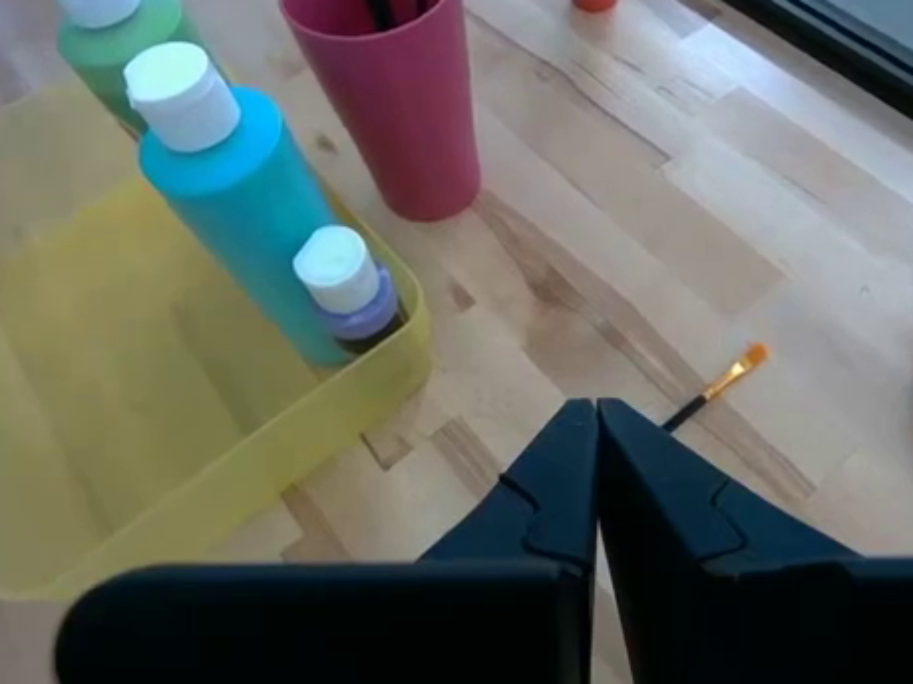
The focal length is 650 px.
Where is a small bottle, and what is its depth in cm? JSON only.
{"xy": [347, 283], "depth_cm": 22.9}
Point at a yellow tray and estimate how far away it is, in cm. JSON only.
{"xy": [132, 412], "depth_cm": 32.1}
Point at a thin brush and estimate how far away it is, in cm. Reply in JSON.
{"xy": [758, 354], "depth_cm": 31.6}
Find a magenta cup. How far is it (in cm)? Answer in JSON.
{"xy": [392, 74], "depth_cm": 27.1}
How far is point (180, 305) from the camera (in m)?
0.350
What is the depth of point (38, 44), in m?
0.467
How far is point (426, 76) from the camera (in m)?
0.280
